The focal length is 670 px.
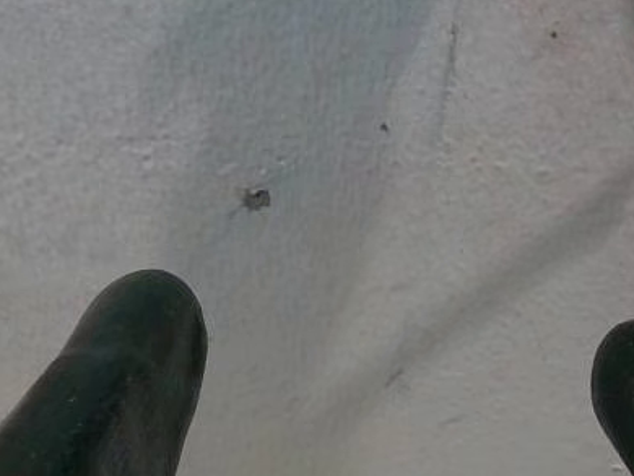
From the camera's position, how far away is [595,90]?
17.6 cm

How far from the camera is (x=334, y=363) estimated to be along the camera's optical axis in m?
0.22

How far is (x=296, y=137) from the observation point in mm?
182

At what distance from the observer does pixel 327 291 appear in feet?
0.67

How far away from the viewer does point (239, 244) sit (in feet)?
0.65

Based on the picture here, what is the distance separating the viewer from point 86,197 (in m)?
0.19

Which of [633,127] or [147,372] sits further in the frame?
[633,127]

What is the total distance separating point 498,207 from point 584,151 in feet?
0.09

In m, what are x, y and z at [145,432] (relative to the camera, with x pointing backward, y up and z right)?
(-0.075, -0.022, -0.020)

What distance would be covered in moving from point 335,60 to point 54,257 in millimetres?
99

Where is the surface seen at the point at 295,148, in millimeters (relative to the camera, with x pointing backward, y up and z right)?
(-184, 24, -6)

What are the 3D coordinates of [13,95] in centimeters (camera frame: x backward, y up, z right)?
(-17.6, 3.6, -7.7)

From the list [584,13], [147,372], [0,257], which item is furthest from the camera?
[0,257]

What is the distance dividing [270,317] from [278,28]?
87 mm

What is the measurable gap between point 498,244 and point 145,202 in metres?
0.10

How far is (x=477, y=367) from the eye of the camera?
218 mm

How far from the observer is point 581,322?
21.0 cm

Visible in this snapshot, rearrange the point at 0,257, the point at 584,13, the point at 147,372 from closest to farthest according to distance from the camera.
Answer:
the point at 147,372 < the point at 584,13 < the point at 0,257

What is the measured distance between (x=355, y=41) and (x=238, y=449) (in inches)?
5.71

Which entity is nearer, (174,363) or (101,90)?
(174,363)

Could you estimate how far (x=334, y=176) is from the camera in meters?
0.19

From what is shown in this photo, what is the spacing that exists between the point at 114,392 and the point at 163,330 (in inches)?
0.72
